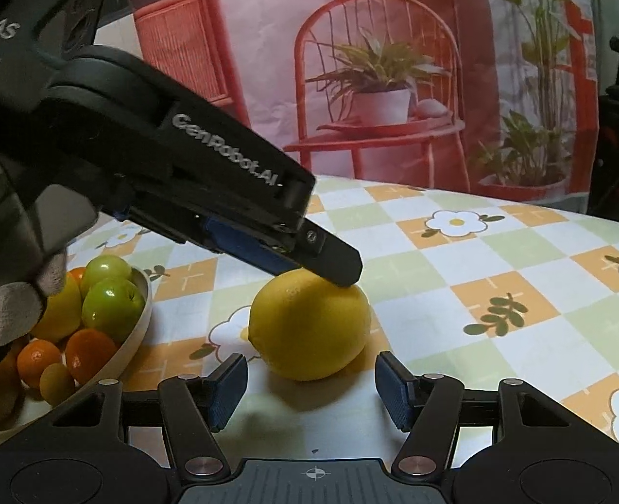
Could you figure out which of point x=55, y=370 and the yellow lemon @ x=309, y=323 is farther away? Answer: point x=55, y=370
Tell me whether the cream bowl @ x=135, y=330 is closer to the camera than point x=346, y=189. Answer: yes
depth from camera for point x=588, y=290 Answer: around 0.192m
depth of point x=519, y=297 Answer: around 0.205m
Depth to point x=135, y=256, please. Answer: around 0.367m
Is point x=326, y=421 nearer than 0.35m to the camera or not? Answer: yes
